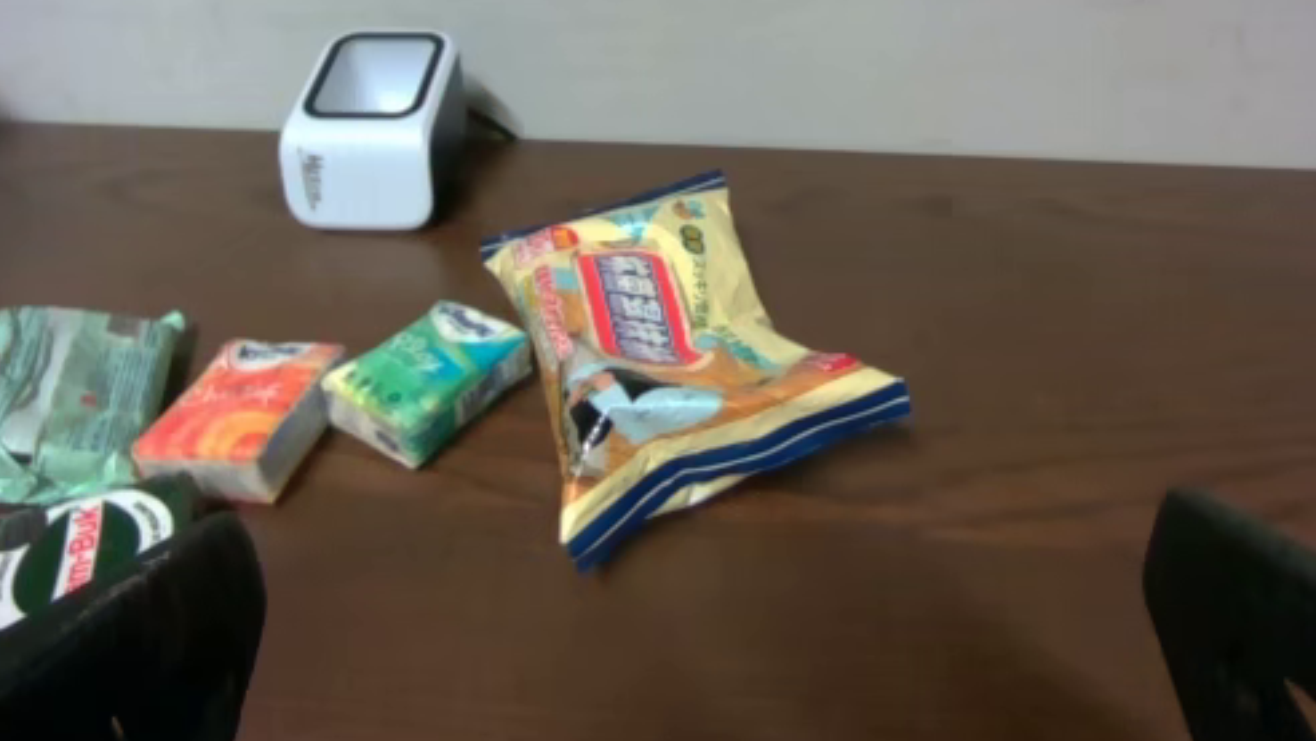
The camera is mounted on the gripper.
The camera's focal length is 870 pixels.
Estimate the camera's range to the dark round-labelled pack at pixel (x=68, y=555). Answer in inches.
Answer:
10.9 inches
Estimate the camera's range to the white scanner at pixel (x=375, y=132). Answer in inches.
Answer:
19.0 inches
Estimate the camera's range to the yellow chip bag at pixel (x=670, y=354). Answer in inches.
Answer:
13.7 inches
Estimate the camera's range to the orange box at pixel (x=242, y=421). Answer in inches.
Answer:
12.6 inches
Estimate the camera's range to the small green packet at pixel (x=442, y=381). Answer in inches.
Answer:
13.4 inches
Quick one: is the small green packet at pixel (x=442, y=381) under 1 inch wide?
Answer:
no
